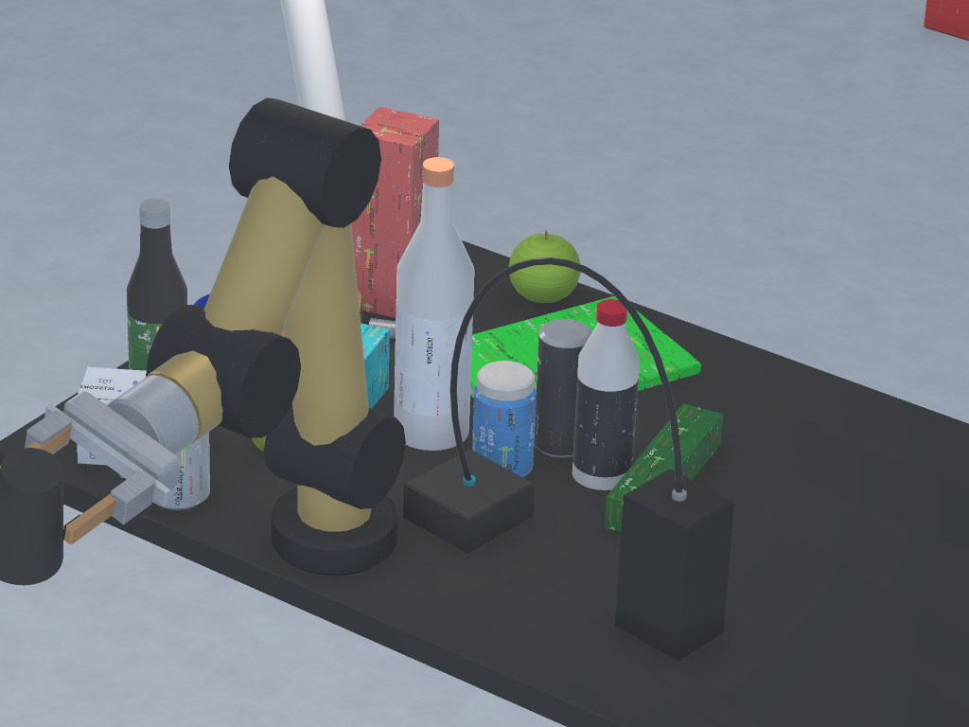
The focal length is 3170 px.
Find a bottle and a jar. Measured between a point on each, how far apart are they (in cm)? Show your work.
Bottle: at (606, 400), depth ≈ 305.5 cm
Jar: at (505, 416), depth ≈ 306.6 cm
Gap across the image ≈ 9.8 cm
Depth gap = 306.6 - 305.5 = 1.1 cm
Distance = sqrt(gap across the image^2 + depth gap^2) = sqrt(9.8^2 + 1.1^2) = 9.9 cm
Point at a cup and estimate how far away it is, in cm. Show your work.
Position in the image: (30, 517)
Opposite edges: (31, 448), (31, 584)
Size in pixels = 584 - 448 = 136 px
Real size ≈ 11.4 cm
Depth = focal length * real size / size in pixels = 3170 * 11.4 / 136 = 265.7 cm
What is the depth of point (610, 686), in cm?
283.3
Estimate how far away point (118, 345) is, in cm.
450.2
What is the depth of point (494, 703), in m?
3.809
